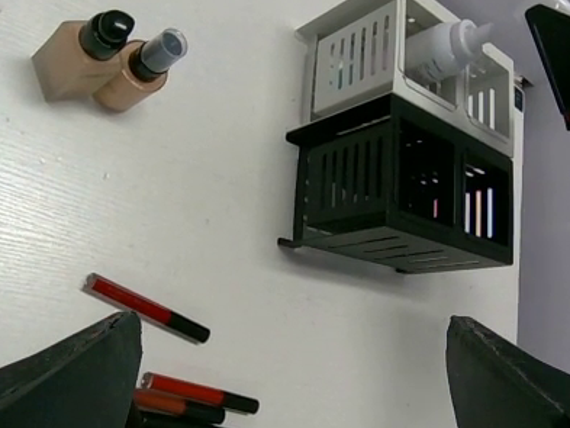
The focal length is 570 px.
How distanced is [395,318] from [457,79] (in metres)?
0.255

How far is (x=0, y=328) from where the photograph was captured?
366 mm

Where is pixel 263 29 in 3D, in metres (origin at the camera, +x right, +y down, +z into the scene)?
(-0.020, -0.171, 0.549)

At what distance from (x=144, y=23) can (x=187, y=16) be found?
1.69 inches

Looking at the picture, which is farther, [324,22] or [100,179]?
[324,22]

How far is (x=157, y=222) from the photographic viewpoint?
448 mm

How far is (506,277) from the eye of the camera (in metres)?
0.771

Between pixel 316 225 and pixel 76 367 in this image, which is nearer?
pixel 76 367

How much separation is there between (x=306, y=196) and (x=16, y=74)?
251 mm

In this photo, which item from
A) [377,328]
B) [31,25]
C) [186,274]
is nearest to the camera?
[31,25]

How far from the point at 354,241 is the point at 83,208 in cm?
21.8

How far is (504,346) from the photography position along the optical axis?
0.113m

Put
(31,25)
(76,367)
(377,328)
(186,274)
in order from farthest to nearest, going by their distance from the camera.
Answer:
1. (377,328)
2. (186,274)
3. (31,25)
4. (76,367)

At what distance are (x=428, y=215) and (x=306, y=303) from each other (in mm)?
139

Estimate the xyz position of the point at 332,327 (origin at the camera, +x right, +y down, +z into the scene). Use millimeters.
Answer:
(47, 111, 549)

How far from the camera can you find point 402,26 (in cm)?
46.9

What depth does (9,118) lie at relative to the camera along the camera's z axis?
1.285 ft

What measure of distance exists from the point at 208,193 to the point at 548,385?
0.409 m

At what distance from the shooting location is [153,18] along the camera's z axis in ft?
1.558

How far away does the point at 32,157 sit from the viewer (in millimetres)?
397

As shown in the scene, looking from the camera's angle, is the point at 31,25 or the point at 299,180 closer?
the point at 31,25

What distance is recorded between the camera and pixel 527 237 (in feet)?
2.805

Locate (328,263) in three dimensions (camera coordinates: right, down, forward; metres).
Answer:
(0.043, 0.049, 0.558)
